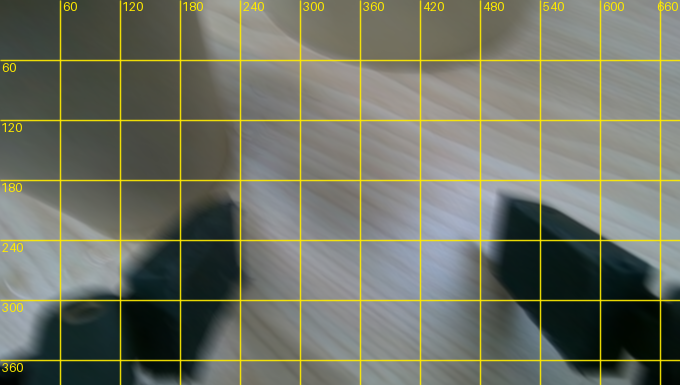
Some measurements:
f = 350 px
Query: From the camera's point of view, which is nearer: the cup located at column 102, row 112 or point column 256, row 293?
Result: the cup located at column 102, row 112
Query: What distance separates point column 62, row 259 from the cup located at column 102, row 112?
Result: about 6.5 centimetres
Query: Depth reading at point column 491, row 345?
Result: about 9.3 centimetres
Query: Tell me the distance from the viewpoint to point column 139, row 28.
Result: about 6.0 centimetres
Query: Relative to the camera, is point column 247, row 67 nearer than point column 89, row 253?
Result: no
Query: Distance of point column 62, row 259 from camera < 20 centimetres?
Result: yes
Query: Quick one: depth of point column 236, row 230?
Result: about 8.7 centimetres
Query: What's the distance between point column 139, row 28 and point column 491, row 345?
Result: about 10.8 centimetres
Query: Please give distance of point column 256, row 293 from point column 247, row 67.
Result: about 9.3 centimetres
